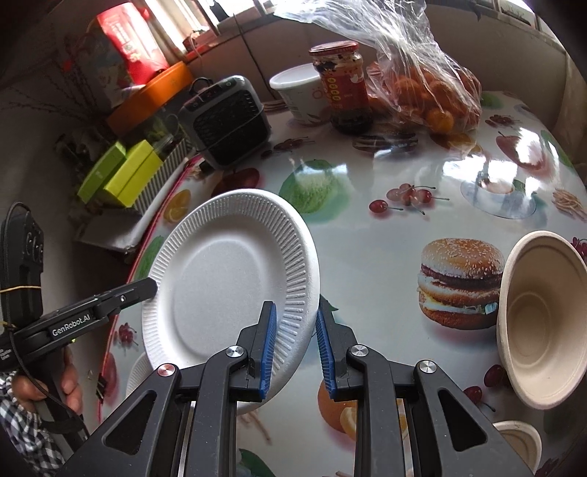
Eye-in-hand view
Which is nearer in depth, the spot at (308, 241) or the spot at (280, 106)? Tell me briefly.
The spot at (308, 241), by the look of it.
What is the distance between the camera and the spot at (407, 250)? No need to be exact. Answer in a sentence.
The depth is 182 mm.
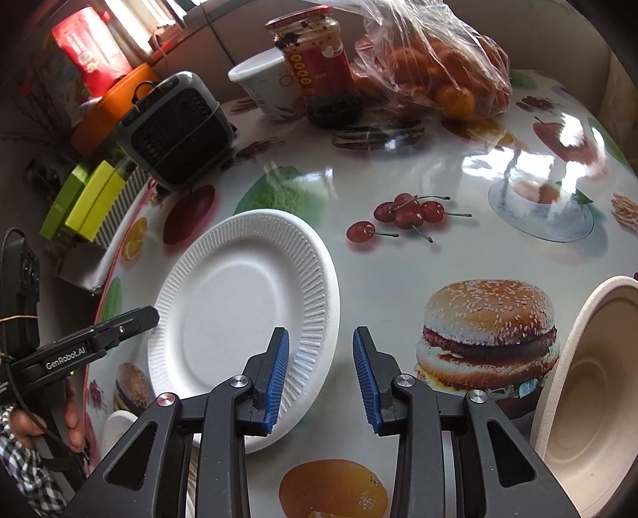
Which is nearer in depth, the spot at (197, 319) or the spot at (249, 423)? Tell me briefly.
The spot at (249, 423), by the look of it.
What is the distance between the camera and the spot at (460, 356)? No need to be exact. Answer in a sentence.
The depth is 110 mm.
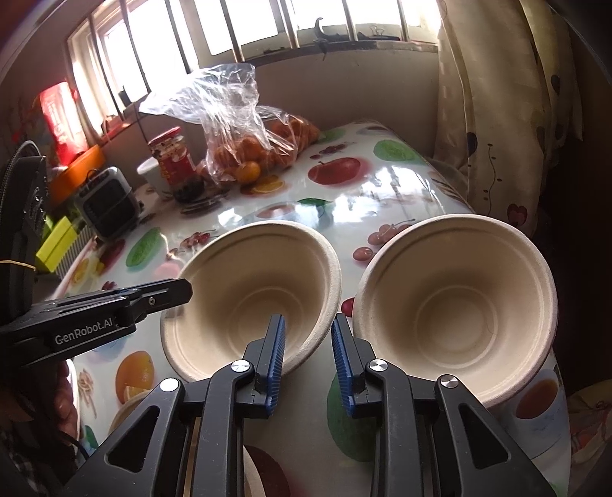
Which is nearer in depth, the spot at (204, 318) or the spot at (332, 281)? Tell me briefly.
The spot at (332, 281), by the look of it.
What is the distance between the camera and the spot at (380, 180)? No need to be exact. Answer in a sentence.
The depth is 290 mm.
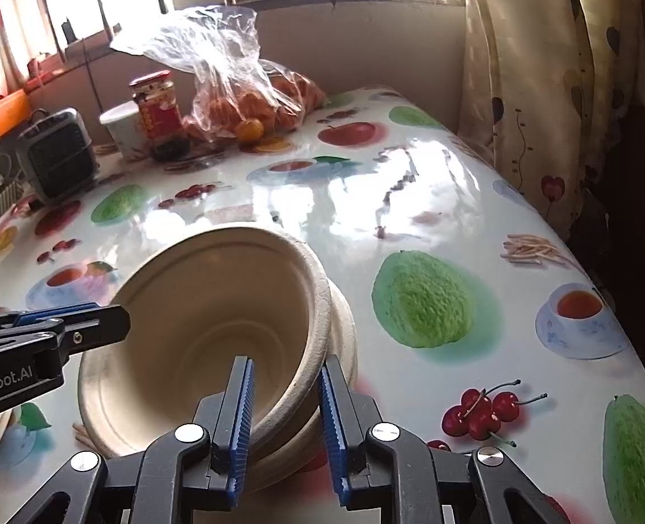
Which is nearer in depth, the spot at (386, 76) or the spot at (136, 164)? Tell me briefly.
The spot at (136, 164), by the look of it.
What is the distance between the camera and the spot at (302, 126)? No need to be exact. Answer in a sentence.
The depth is 512 mm.
